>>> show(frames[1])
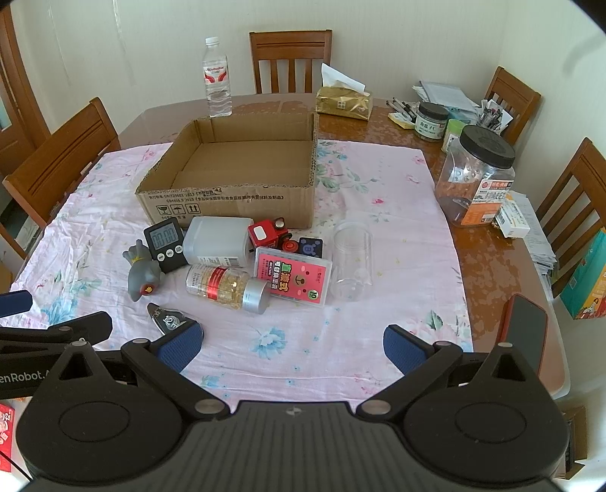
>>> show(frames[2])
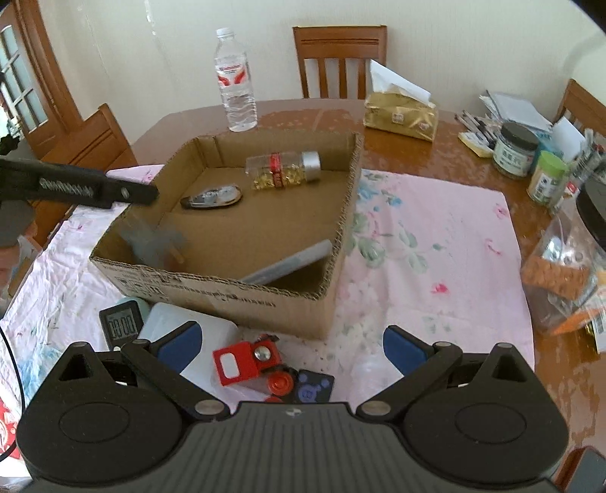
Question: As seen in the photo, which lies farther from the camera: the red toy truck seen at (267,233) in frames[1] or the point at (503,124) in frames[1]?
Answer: the point at (503,124) in frames[1]

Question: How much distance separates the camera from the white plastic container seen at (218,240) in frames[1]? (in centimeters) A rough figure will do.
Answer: Estimated at 33 centimetres.

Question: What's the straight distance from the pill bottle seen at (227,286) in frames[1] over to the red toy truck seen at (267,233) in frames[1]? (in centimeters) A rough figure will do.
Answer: About 8 centimetres, straight-line.

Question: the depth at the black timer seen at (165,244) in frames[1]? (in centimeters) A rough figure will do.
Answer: It's 35 centimetres away.

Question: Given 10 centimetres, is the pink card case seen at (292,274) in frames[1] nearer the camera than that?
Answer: No

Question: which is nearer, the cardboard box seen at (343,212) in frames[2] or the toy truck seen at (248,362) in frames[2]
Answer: Looks like the toy truck.

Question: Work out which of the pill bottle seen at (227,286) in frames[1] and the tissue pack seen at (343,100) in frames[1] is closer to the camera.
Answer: Going with the pill bottle.

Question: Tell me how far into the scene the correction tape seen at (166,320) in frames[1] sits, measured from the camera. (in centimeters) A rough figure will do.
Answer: Somewhere near 30 centimetres.

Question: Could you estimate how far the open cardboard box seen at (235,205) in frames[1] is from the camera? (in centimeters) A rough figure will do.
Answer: I'd say 36 centimetres.

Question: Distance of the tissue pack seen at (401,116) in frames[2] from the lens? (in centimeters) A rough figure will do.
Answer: About 41 centimetres.

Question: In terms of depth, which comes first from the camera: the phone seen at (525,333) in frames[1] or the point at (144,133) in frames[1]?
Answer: The phone seen at (525,333) in frames[1], by the look of it.

